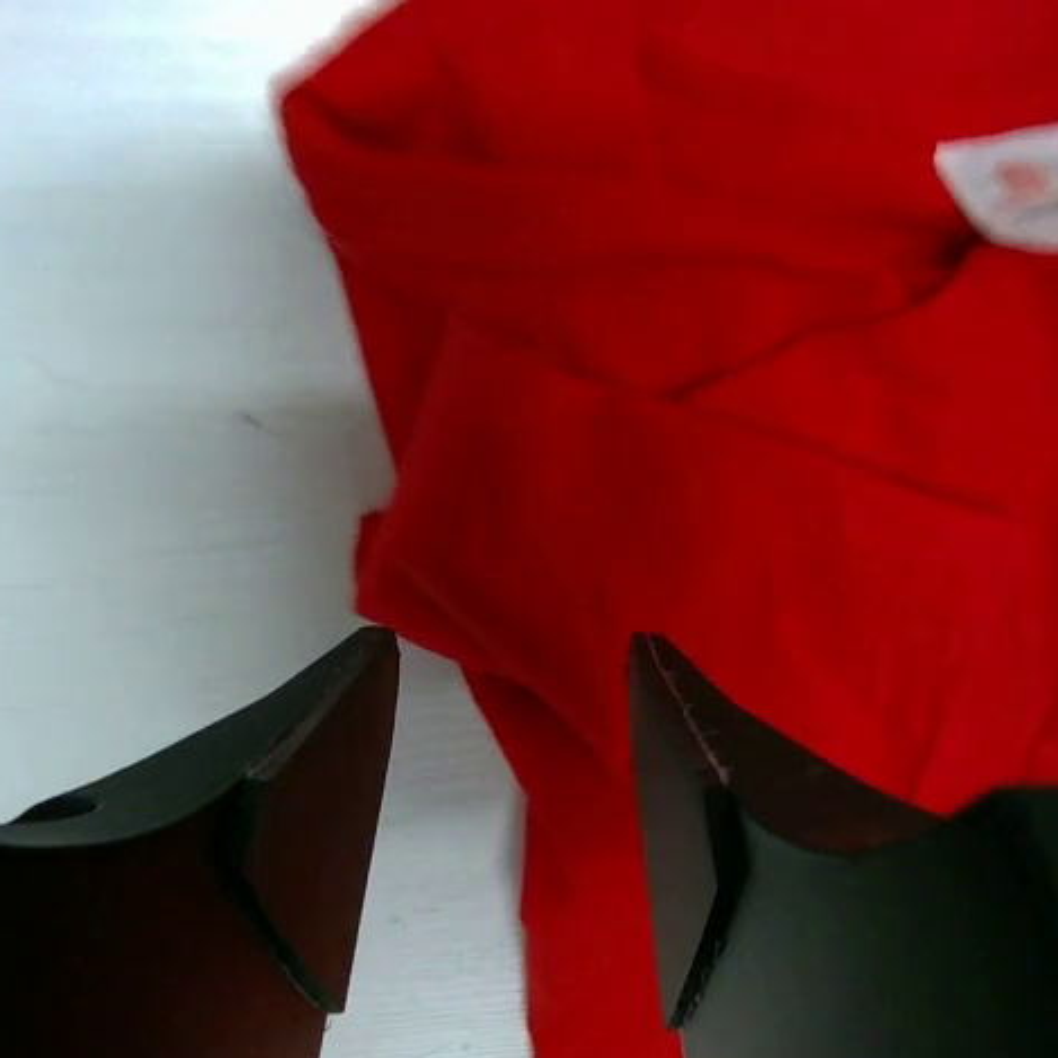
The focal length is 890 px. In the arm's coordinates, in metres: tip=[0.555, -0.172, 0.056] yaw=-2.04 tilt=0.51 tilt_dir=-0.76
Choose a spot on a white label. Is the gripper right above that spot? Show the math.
White label: at (1025, 186)
Going straight down, the gripper lands at: (492, 584)
Error right in the image: about 0.100 m
Error up in the image: about 0.072 m
Image right, in the arm's axes = (cos(yaw), sin(yaw)) = (cos(-2.04), sin(-2.04)) = (-0.452, -0.892)
Image up, in the arm's axes = (-sin(yaw), cos(yaw)) = (0.892, -0.452)
Move = error right * image right + error up * image up = 0.100 * (-0.452, -0.892) + 0.072 * (0.892, -0.452) = (0.019, -0.122) m
Target = tip + move = (0.555, -0.172) + (0.019, -0.122) = (0.574, -0.294) m
Distance to move = sqrt(0.019^2 + (-0.122)^2) = 0.123 m
Lined up (within 0.02 m)? 0.123 >= 0.02, so no
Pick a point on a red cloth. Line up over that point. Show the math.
Red cloth: at (716, 384)
Going straight down, the gripper lands at: (492, 584)
Error right in the image: about 0.045 m
Error up in the image: about 0.036 m
Image right, in the arm's axes = (cos(yaw), sin(yaw)) = (cos(-2.04), sin(-2.04)) = (-0.452, -0.892)
Image up, in the arm's axes = (-sin(yaw), cos(yaw)) = (0.892, -0.452)
Move = error right * image right + error up * image up = 0.045 * (-0.452, -0.892) + 0.036 * (0.892, -0.452) = (0.012, -0.056) m
Target = tip + move = (0.555, -0.172) + (0.012, -0.056) = (0.567, -0.228) m
Distance to move = sqrt(0.012^2 + (-0.056)^2) = 0.057 m
Lined up before the move (within 0.02 m)? 0.057 >= 0.02, so no
